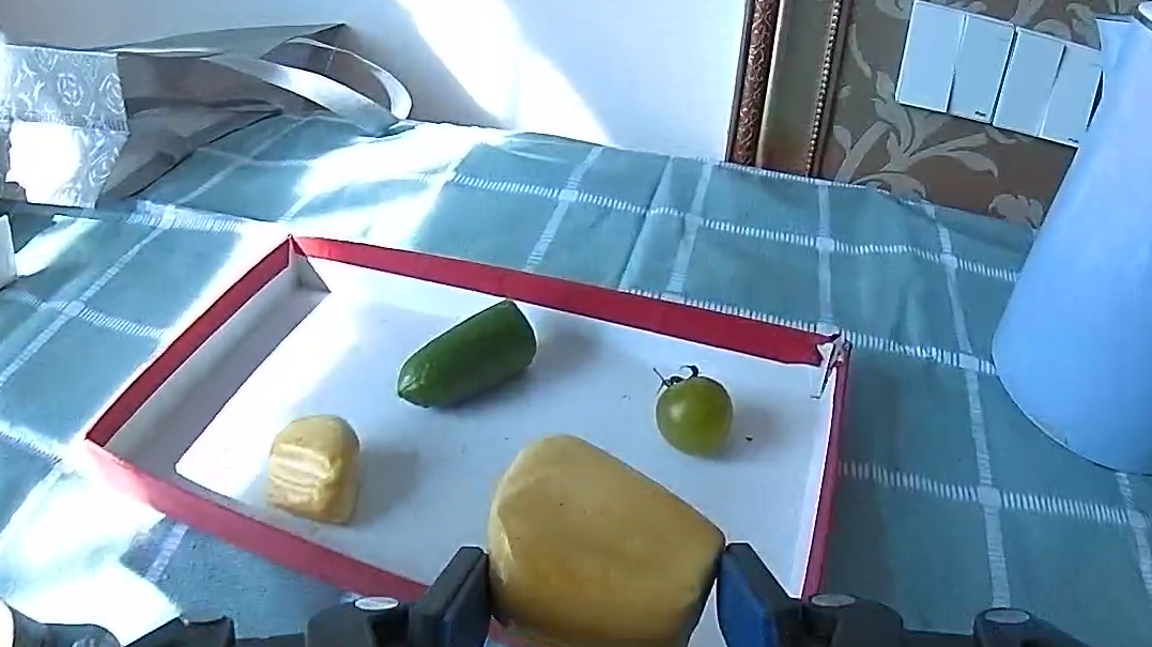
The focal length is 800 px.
The length of the small cucumber near (489, 349) is about 7.0 cm.
Side to side, the width of the small cucumber near (489, 349) is about 3.4 cm.
From the image, the width of the green tomato near (696, 411) is estimated at 3.5 cm.
